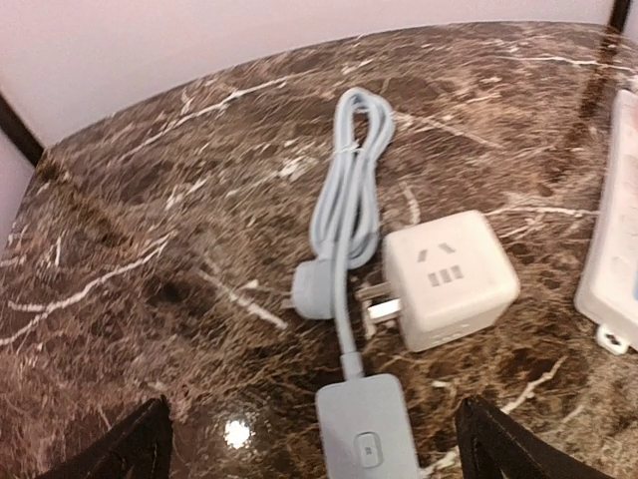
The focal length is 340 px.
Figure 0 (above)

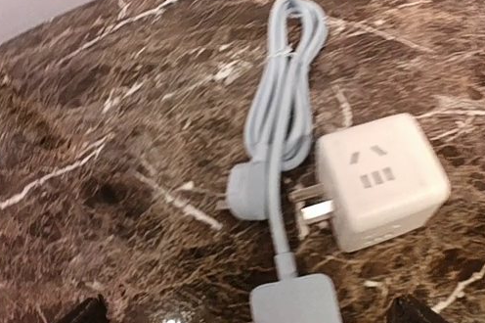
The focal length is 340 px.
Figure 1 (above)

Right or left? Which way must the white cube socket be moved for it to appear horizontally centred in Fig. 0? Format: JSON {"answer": "left"}
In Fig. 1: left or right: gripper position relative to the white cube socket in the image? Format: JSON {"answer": "left"}
